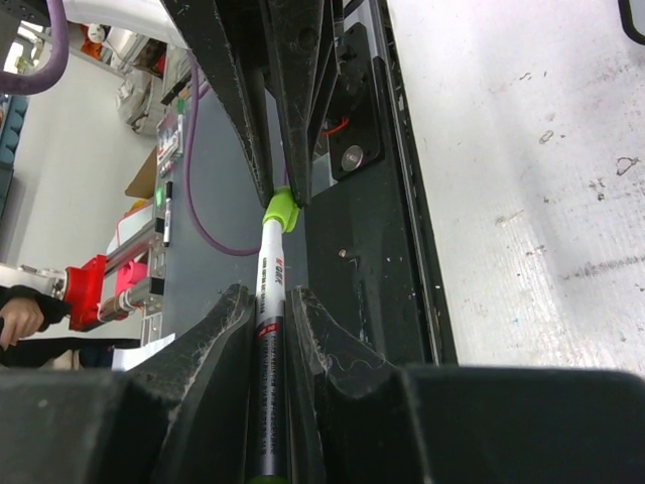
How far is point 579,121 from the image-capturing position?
0.34 m

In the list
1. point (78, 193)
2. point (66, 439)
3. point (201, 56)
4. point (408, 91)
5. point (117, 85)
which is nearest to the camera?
point (66, 439)

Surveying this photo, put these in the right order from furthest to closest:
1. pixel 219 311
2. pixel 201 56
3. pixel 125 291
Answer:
pixel 125 291 → pixel 201 56 → pixel 219 311

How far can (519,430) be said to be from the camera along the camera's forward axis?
0.03 meters

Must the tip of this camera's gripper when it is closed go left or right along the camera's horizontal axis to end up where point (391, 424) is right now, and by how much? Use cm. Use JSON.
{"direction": "right", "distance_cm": 2.4}

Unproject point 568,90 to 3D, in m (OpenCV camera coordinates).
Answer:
(0.188, -0.116, 0.353)

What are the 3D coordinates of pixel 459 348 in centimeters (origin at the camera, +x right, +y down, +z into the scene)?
(10.9, 8.6, 36.4)

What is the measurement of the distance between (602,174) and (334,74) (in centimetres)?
21.3

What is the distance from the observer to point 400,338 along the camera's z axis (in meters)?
0.40

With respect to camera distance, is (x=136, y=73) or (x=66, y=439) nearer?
(x=66, y=439)

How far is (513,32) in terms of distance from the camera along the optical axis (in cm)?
39.9

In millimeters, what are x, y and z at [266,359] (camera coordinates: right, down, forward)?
(-15, 32, 117)

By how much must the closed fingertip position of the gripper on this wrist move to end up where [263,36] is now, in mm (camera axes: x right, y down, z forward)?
(-7, -104, 33)

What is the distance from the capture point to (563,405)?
0.107ft

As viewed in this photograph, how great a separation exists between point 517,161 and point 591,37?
4.08 inches

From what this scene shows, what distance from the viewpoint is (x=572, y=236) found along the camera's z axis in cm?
32.6

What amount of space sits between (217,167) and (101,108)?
224.2cm

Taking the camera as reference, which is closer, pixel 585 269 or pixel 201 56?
pixel 201 56

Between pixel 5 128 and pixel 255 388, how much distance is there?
105.47 inches

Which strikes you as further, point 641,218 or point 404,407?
point 641,218

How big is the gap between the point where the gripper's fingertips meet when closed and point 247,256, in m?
0.46

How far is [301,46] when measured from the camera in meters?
0.17

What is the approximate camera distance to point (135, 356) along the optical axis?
2.505 ft

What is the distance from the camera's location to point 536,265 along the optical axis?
0.34m

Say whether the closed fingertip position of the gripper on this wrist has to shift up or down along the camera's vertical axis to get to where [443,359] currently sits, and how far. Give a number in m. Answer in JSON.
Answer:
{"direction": "down", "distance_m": 0.079}

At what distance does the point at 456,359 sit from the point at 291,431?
290mm

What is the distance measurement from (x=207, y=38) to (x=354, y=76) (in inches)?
13.81
